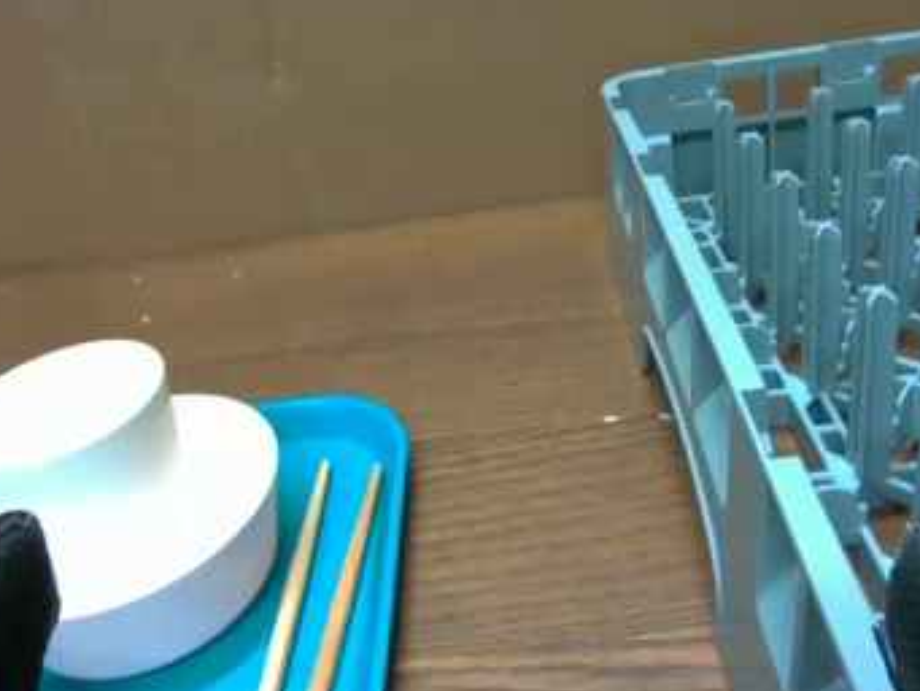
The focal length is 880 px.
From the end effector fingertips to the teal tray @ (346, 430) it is 32.6 centimetres.
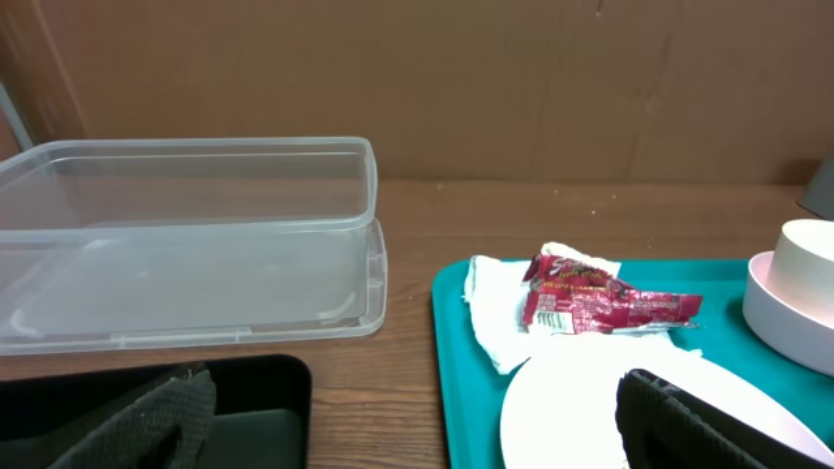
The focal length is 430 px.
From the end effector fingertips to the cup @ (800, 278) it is 34.6 centimetres.
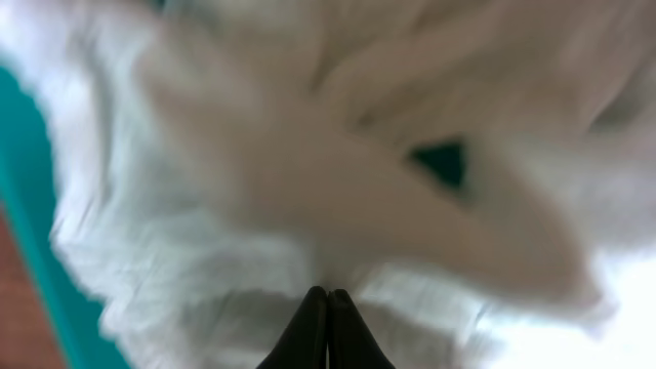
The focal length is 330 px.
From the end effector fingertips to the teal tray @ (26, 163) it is 8.8 centimetres.
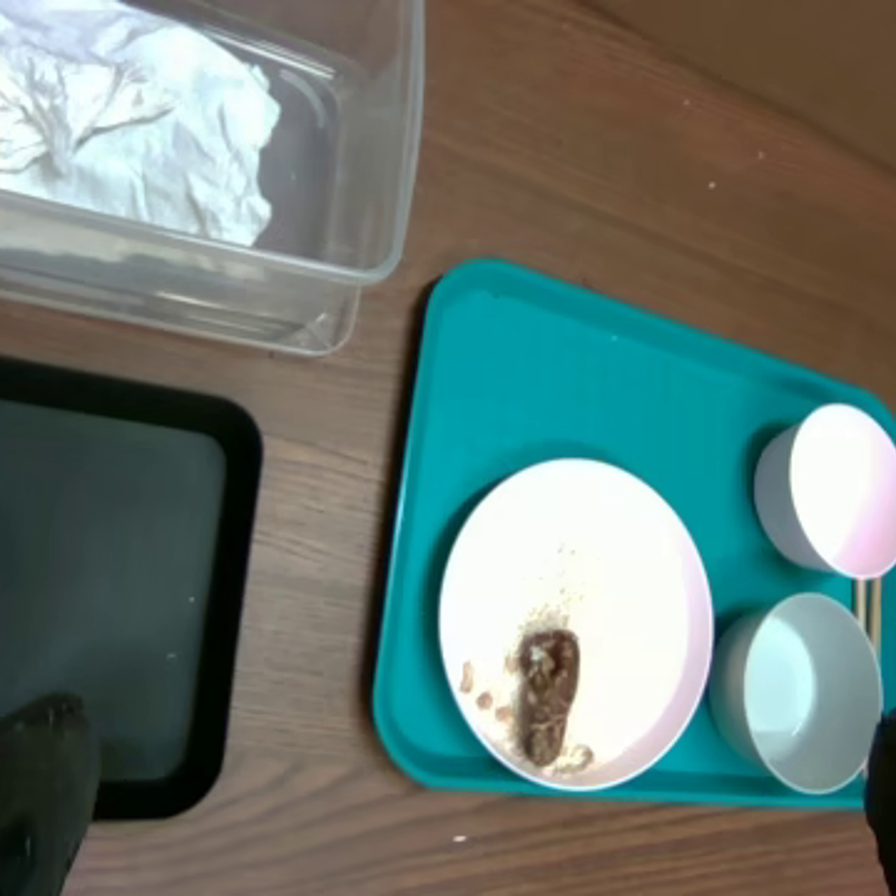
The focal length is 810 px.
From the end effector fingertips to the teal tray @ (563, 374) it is 43.4 centimetres.
